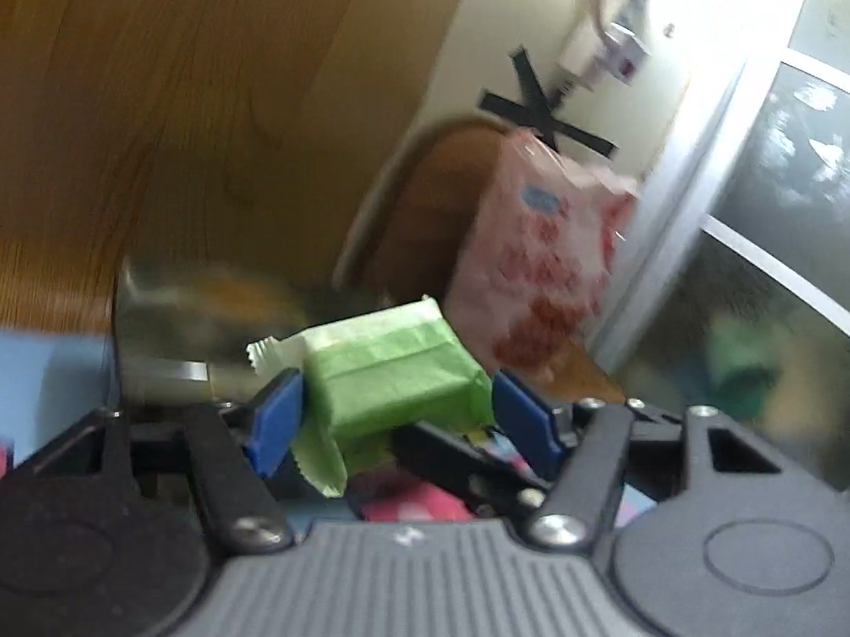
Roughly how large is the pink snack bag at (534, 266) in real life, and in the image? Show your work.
Physical span: about 19.8 cm
Edges: (495, 370), (575, 161)
Span in the image = sqrt((575 - 495)^2 + (370 - 161)^2) = 224 px
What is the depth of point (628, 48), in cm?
38.7
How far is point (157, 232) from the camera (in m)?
0.330
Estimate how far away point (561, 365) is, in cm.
54.5
